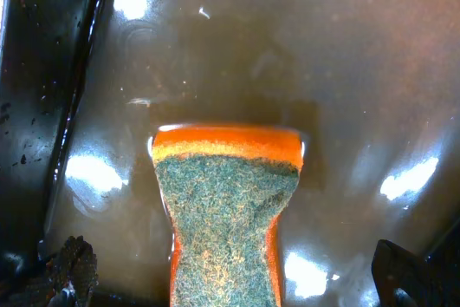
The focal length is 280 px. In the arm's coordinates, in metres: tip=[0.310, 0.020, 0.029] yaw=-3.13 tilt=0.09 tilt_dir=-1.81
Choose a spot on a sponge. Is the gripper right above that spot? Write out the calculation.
Sponge: at (228, 167)
Spot straight below the gripper: (230, 238)
Offset right in the picture ≈ -0.002 m
Offset up in the picture ≈ 0.029 m
Picture right, in the arm's axes = (cos(yaw), sin(yaw)) = (cos(-3.13), sin(-3.13)) = (-1.000, -0.012)
Picture up, in the arm's axes = (-sin(yaw), cos(yaw)) = (0.012, -1.000)
Move = offset right · picture right + offset up · picture up = -0.002 · (-1.000, -0.012) + 0.029 · (0.012, -1.000) = (0.002, -0.029) m
Goal = tip + move = (0.310, 0.020) + (0.002, -0.029) = (0.312, -0.009) m
Distance to move = √(0.002² + (-0.029)²) = 0.029 m
Lined up (within 0.02 m)? 0.029 ≥ 0.02, so no
